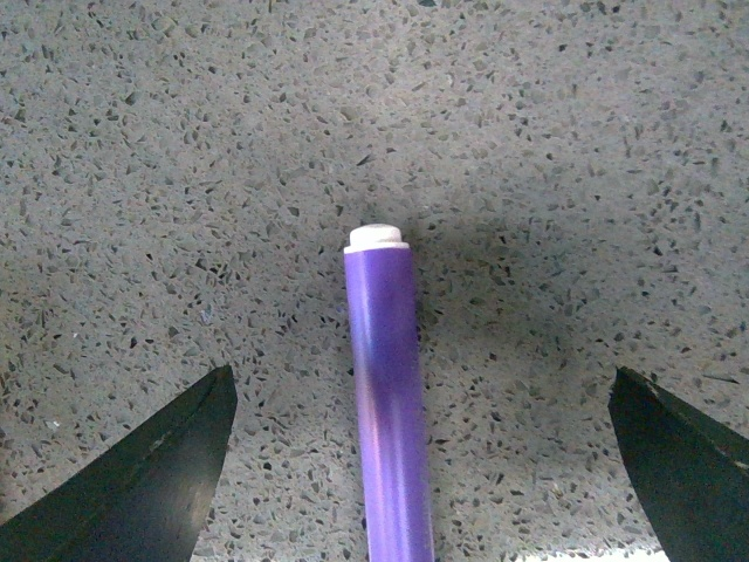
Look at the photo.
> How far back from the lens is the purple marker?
10.5 cm
